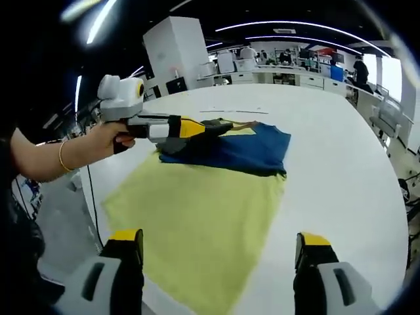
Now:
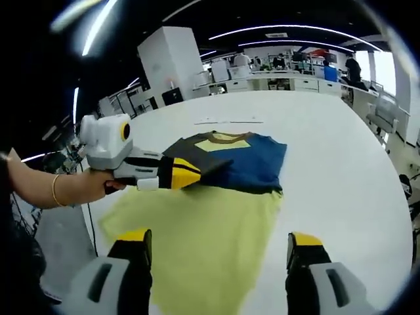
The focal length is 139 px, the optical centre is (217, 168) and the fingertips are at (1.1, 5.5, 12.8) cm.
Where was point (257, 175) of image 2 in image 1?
[262, 159]
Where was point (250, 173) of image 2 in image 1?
[255, 157]
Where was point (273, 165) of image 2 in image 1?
[278, 151]
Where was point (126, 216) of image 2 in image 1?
[131, 196]
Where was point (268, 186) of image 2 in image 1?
[272, 169]
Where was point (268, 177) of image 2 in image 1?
[273, 161]
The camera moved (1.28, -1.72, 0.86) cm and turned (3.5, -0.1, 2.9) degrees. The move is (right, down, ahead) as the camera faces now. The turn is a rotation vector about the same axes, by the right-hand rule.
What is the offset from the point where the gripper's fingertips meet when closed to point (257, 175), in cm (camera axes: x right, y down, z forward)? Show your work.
In image 1: (262, 159)
Lens distortion: small
Corrected for the turn = (262, 159) rotated by (-3.5, 0.1, -2.9) degrees = (262, 165)
Parallax in y = 165 - 175 = -10 px
Pixels from centre = 165 - 168 = -3 px
Depth = (focal length * move down - pixels from centre * move ahead) / parallax = (139 * (-1.72) - (-3) * 0.86) / (-10) = (-239.08 - (-2.58)) / (-10) = -236.5 / (-10) = 23.6 cm
Right of the camera ~ 7.1 cm
Down from the camera ~ 1.3 cm
Offset = (right, down, depth) - fingertips = (7.1, 1.3, 23.6) - (1.1, 5.5, 12.8) = (6.0, -4.2, 10.8) cm
Would closing now pinch that exact spot? no
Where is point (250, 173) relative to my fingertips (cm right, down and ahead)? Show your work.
In image 1: (255, 157)
Lens distortion: small
Corrected for the turn = (255, 157) rotated by (-3.5, 0.1, -2.9) degrees = (255, 164)
Parallax in y = 164 - 173 = -9 px, too small to triangulate
Depth ~ 25.3 cm
Right of the camera ~ 6.2 cm
Down from the camera ~ 1.0 cm
Offset = (right, down, depth) - fingertips = (6.2, 1.0, 25.3) - (1.1, 5.5, 12.8) = (5.1, -4.5, 12.5) cm
Would closing now pinch that exact spot? no
